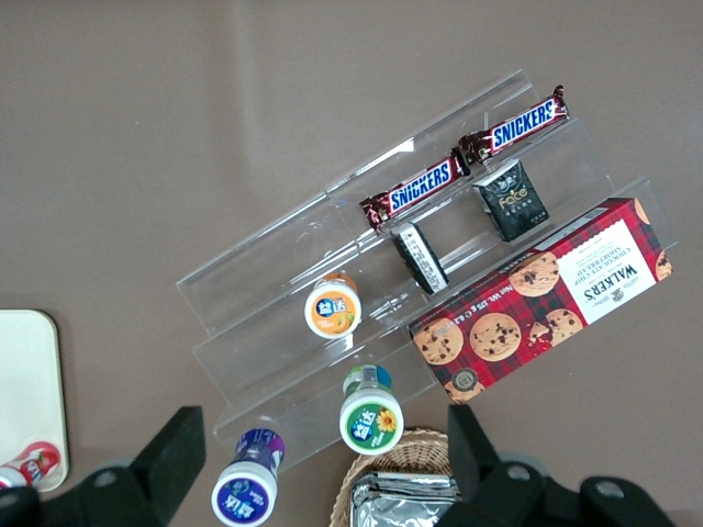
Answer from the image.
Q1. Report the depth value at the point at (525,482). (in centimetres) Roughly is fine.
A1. I'd estimate 10 centimetres.

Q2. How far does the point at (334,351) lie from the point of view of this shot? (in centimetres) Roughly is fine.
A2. 52 centimetres from the camera.

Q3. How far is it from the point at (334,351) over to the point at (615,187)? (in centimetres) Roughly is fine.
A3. I get 43 centimetres.

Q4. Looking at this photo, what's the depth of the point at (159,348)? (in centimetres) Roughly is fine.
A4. Its depth is about 60 centimetres.

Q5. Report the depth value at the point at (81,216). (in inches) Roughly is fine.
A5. It's 22 inches away.

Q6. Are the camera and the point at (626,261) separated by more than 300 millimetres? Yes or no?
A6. yes

